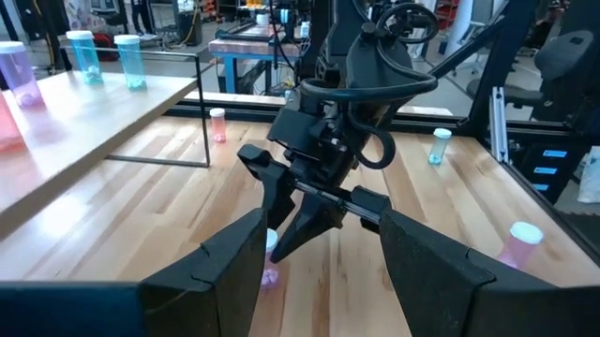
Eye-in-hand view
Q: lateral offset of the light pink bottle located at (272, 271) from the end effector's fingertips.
1.6in to the left
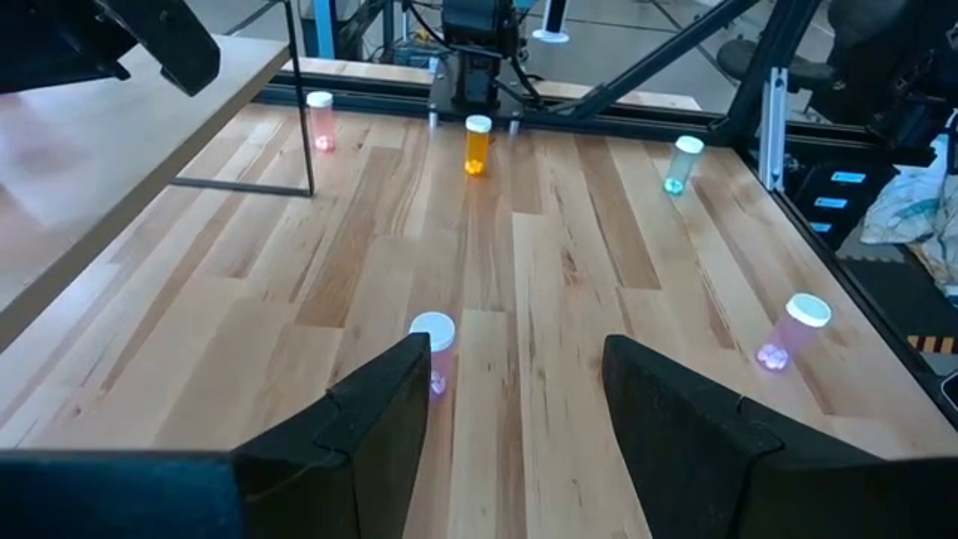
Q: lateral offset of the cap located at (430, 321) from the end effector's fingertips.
1.7in to the left
